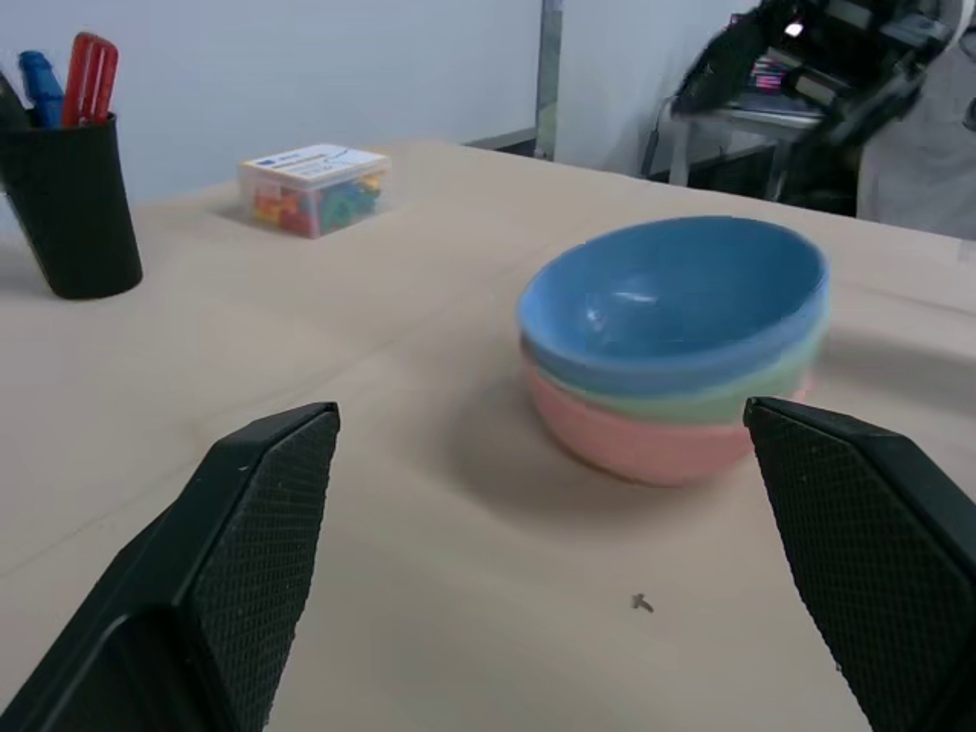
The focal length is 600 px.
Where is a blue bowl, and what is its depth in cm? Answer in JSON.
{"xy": [679, 299], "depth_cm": 32.6}
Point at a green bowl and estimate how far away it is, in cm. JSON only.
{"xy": [717, 400], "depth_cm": 23.1}
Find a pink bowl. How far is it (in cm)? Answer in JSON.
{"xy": [650, 446], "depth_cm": 25.3}
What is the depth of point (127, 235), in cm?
45.2
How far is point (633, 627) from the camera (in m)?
0.222
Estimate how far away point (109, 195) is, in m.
0.430
